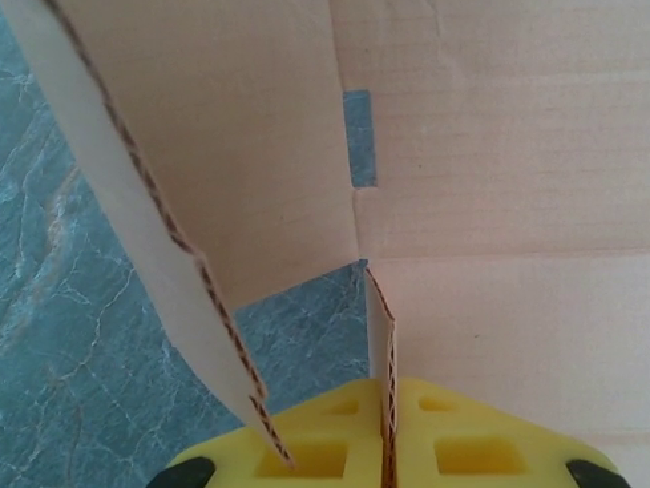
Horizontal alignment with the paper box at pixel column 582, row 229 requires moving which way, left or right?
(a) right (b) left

a

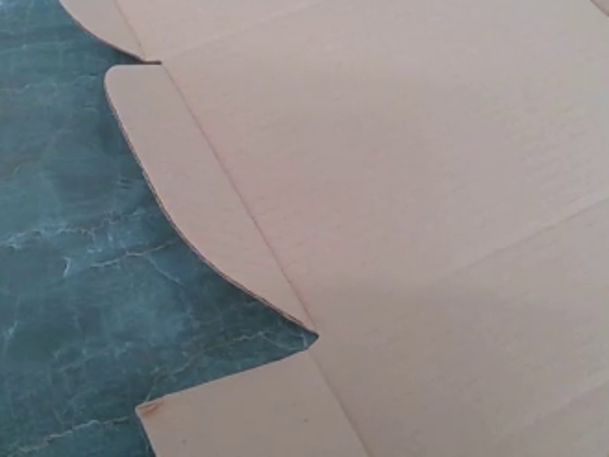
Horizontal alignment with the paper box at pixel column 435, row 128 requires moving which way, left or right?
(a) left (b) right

b

